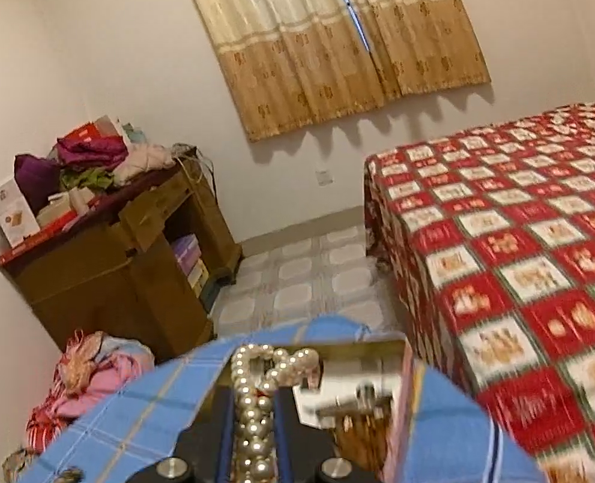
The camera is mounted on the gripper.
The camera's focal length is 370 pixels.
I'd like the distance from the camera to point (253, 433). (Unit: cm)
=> About 10.2 cm
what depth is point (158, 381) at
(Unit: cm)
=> About 45.0 cm
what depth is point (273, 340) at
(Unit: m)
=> About 0.461 m
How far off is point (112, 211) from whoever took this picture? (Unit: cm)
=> About 112.0 cm
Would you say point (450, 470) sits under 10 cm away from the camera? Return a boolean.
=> False
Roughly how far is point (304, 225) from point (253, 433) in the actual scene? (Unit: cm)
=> About 222.8 cm
